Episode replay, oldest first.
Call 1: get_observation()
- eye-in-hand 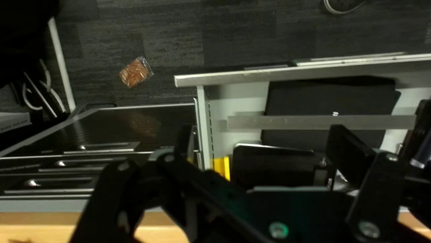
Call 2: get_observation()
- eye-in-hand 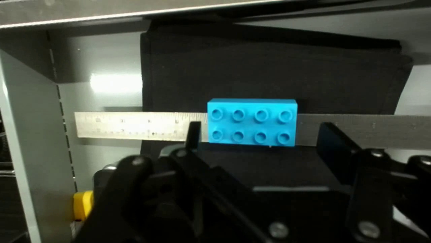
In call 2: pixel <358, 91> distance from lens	207 mm
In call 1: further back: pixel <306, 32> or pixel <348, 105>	Pixel <306, 32>
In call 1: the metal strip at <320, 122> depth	425 mm
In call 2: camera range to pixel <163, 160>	120 mm
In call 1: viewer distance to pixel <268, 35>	1300 mm
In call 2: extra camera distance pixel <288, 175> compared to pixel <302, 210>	141 mm
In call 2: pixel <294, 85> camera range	213 mm
